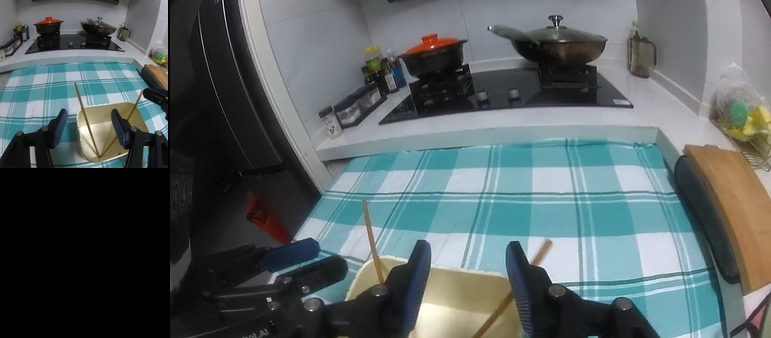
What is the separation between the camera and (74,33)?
0.91 metres

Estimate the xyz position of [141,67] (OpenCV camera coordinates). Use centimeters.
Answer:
(38.9, -11.5, 53.4)

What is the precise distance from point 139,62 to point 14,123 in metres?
0.81

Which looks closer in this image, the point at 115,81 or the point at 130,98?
the point at 130,98

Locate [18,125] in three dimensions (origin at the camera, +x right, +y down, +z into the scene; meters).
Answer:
(-0.246, 0.149, 0.250)

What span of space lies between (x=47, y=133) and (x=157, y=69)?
28.02 inches

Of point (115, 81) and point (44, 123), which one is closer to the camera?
point (44, 123)

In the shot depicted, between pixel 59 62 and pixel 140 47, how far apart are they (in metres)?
0.78

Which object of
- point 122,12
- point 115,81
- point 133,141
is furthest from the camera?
point 122,12

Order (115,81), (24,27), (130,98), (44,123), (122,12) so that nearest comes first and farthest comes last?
(44,123), (130,98), (115,81), (24,27), (122,12)

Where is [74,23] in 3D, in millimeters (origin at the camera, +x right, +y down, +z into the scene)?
(-113, -664, 845)

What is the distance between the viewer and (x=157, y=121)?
0.970 feet

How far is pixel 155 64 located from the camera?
2.011 ft

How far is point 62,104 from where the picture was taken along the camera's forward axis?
0.34 m

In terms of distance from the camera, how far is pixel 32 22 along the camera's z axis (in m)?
0.70

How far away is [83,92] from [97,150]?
0.24 metres

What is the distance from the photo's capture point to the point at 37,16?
2.223 ft

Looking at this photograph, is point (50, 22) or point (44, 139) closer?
point (44, 139)

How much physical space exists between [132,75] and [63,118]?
1.798 feet

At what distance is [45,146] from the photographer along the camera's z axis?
5.5 cm

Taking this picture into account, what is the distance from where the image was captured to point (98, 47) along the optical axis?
63.1 cm

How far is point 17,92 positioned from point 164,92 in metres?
0.53

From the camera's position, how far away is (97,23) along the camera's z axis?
59.4 centimetres
